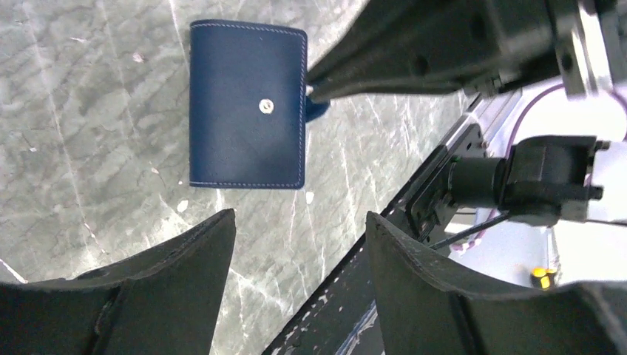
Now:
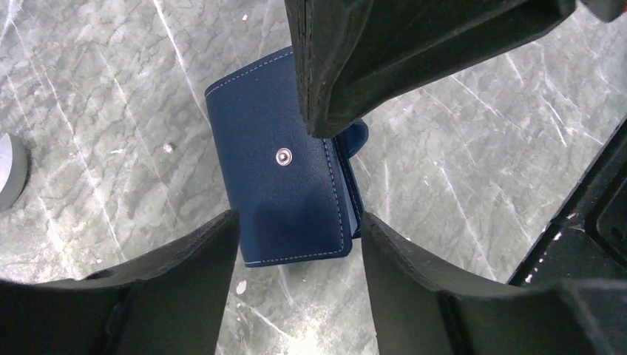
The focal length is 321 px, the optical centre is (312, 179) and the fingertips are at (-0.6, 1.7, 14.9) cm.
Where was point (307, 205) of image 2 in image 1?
[279, 146]
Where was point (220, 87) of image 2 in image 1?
[215, 26]
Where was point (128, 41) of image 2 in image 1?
out of view
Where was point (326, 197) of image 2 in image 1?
[295, 143]
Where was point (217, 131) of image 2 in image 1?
[201, 62]
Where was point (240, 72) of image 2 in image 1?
[240, 23]
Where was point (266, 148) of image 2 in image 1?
[253, 94]
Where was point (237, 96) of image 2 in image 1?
[232, 42]
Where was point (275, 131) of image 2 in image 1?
[263, 83]
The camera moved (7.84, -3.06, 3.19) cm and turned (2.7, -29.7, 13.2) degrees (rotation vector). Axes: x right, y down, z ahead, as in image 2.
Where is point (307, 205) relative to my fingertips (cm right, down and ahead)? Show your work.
In image 1: (279, 146)
Lens distortion: small
With the camera's turn undone = (279, 146) rotated by (-2.7, 29.7, -13.2) degrees = (446, 148)
Parallax in x = 446 - 307 = 139 px
Pixels from centre = 446 - 312 = 134 px
Depth = (focal length * move right - pixels from centre * move ahead) / parallax = (321 * 7.84 - 134 * 3.19) / 139 = (2516.64 - 427.46) / 139 = 2089.18 / 139 = 15.0 cm
Right of the camera = (x - centre x) * depth / focal length = (307 - 312) * 15.0 / 321 = -0.2 cm
Down from the camera = (y - centre y) * depth / focal length = (205 - 179) * 15.0 / 321 = 1.2 cm
From the fingertips = (right, down, depth) - fingertips = (-0.2, 1.2, 15.0) - (-0.6, 1.7, 14.9) = (0.4, -0.5, 0.1) cm
Between the fingers? yes
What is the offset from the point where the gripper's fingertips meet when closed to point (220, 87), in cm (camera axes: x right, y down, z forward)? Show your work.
In image 1: (215, 26)
Lens distortion: small
With the camera's turn undone = (215, 26) rotated by (-2.7, 29.7, -13.2) degrees = (355, 56)
Parallax in x = 355 - 220 = 135 px
Pixels from centre = 355 - 312 = 43 px
Depth = (focal length * move right - pixels from centre * move ahead) / parallax = (321 * 7.84 - 43 * 3.19) / 135 = (2516.64 - 137.17) / 135 = 2379.47 / 135 = 17.6 cm
Right of the camera = (x - centre x) * depth / focal length = (220 - 312) * 17.6 / 321 = -5.0 cm
Down from the camera = (y - centre y) * depth / focal length = (87 - 179) * 17.6 / 321 = -5.0 cm
From the fingertips = (right, down, depth) - fingertips = (-5.0, -5.0, 17.6) - (-0.6, 1.7, 14.9) = (-4.4, -6.7, 2.7) cm
Between the fingers? no
